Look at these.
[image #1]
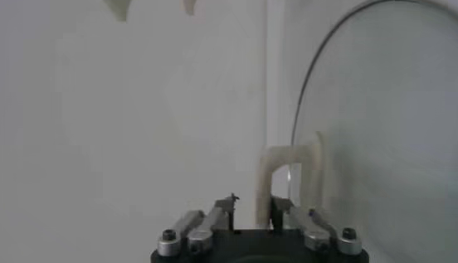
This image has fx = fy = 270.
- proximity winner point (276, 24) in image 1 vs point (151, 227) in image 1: Point (276, 24) in image 1.
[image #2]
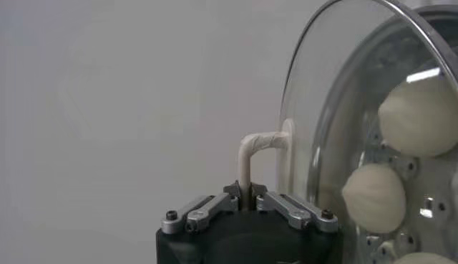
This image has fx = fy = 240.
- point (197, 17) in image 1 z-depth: 55 centimeters.
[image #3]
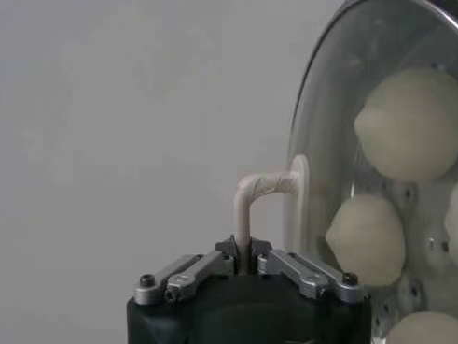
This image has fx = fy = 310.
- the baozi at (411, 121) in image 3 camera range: 19 centimeters.
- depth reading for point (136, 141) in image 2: 52 centimeters.
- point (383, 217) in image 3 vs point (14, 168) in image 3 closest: Point (383, 217) in image 3.
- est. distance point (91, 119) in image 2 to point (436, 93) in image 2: 58 centimeters.
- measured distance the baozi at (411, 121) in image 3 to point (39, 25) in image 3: 57 centimeters.
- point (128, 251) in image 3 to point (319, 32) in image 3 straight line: 49 centimeters.
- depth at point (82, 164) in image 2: 51 centimeters.
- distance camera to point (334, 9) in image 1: 24 centimeters.
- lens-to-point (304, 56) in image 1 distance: 32 centimeters.
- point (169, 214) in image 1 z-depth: 55 centimeters.
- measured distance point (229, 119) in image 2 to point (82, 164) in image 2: 34 centimeters.
